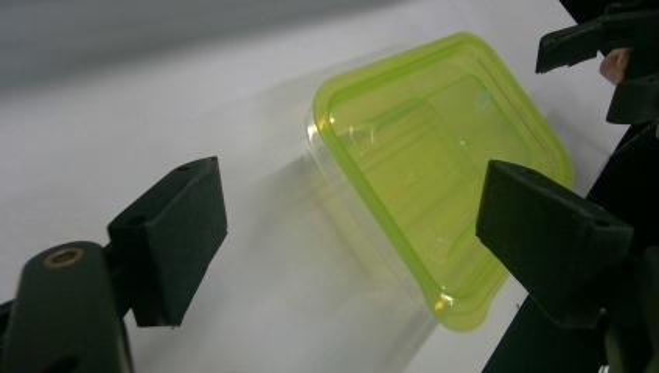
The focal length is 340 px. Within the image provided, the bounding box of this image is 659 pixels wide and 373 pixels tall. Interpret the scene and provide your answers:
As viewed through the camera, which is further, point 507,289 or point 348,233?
point 507,289

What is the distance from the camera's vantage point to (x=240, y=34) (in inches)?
7.58

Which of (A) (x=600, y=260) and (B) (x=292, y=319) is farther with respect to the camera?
(B) (x=292, y=319)

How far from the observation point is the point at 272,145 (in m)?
0.175

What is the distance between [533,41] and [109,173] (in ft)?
1.377

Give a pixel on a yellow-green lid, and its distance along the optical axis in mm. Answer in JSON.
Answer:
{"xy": [434, 170], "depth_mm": 221}

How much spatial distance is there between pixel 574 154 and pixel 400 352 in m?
0.273

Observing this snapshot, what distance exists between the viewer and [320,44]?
0.219m

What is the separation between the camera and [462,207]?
220 mm

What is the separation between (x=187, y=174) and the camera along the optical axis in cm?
8.9

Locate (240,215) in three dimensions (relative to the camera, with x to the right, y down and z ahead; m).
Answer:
(-0.041, 0.013, 0.154)

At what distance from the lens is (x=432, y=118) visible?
0.777ft

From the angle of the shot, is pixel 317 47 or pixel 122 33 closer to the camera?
pixel 122 33

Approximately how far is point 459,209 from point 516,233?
134 mm

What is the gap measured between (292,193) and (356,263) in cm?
4.8

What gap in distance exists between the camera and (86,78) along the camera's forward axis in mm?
146

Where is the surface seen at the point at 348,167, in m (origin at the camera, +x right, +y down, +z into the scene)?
(0.007, -0.008, 0.129)

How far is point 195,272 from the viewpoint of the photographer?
0.085m
